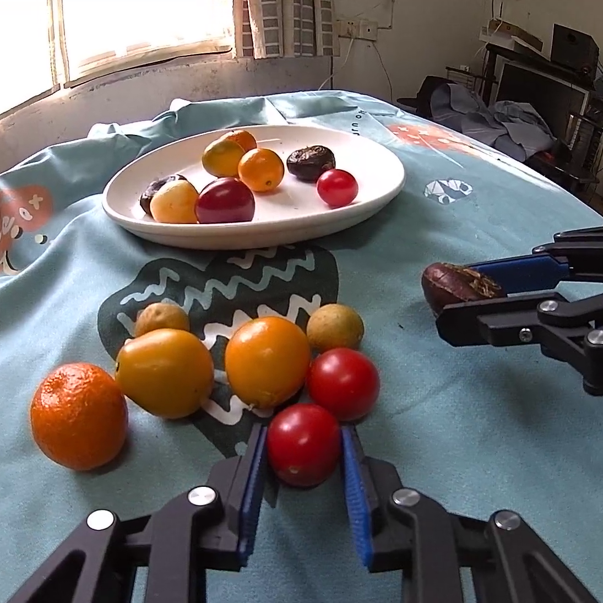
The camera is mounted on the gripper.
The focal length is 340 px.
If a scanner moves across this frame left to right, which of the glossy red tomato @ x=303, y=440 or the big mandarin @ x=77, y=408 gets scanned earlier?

The big mandarin.

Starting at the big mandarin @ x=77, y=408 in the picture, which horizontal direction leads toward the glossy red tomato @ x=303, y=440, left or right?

Right.

